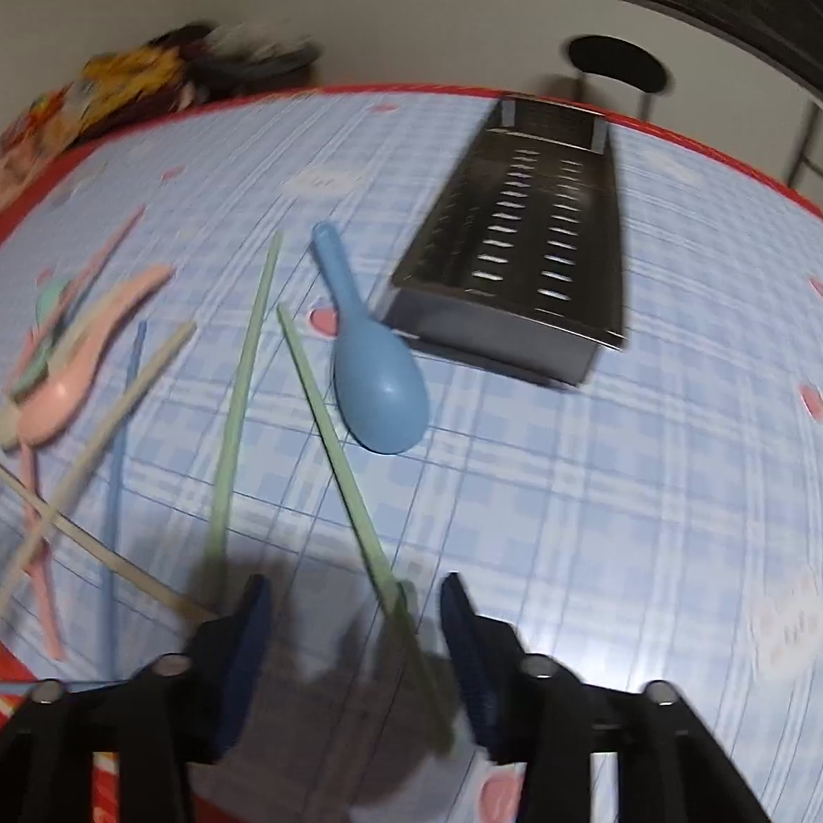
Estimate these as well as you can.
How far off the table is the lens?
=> 16.3 cm
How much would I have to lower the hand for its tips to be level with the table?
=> 3.2 cm
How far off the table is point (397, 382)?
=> 1.7 cm
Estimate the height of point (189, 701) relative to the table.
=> 8.9 cm
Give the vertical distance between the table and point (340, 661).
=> 0.0 cm
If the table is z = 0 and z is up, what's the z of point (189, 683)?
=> 8.8 cm
